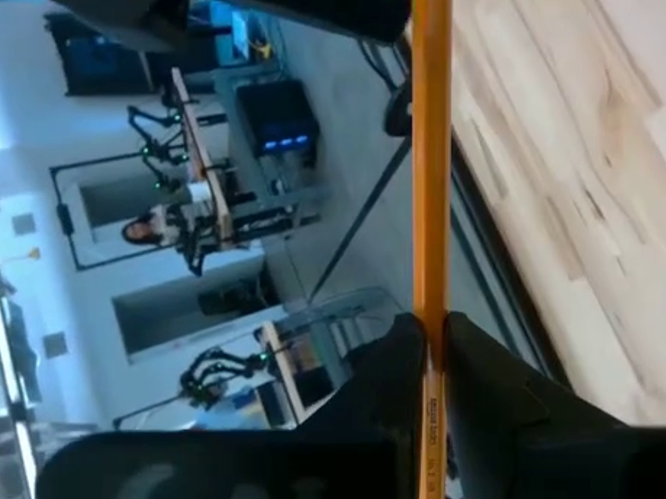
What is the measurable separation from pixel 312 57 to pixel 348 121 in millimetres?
598

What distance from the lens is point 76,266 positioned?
412.7 cm

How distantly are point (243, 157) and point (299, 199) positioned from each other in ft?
1.79

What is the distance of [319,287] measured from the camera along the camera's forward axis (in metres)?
4.73

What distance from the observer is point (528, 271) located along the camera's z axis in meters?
0.51

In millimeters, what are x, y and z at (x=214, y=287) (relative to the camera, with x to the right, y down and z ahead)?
(-1089, 360, 4526)

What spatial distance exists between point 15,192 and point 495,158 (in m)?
4.54

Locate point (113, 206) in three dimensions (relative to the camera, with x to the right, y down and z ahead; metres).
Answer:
(-1.852, -0.364, 4.242)

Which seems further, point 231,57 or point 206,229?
point 231,57

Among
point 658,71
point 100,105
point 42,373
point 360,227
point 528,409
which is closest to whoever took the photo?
point 528,409

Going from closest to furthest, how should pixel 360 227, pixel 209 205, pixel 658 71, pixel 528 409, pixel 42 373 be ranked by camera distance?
pixel 528 409, pixel 658 71, pixel 360 227, pixel 209 205, pixel 42 373

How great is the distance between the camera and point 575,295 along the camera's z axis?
45.5 cm

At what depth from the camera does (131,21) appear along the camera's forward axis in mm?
125

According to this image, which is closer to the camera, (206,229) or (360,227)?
(360,227)

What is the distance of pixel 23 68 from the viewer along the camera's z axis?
13.658 feet

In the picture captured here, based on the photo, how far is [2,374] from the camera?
3.69 m

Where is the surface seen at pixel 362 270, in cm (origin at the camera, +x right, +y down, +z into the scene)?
(22.8, 15.9, 353.6)

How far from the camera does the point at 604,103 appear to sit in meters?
0.37

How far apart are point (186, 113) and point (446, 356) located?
3708 millimetres

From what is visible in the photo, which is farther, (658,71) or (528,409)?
(658,71)

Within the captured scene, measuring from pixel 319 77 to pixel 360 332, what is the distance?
6.170ft

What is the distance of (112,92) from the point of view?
4046mm

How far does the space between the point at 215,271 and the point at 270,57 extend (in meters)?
1.98
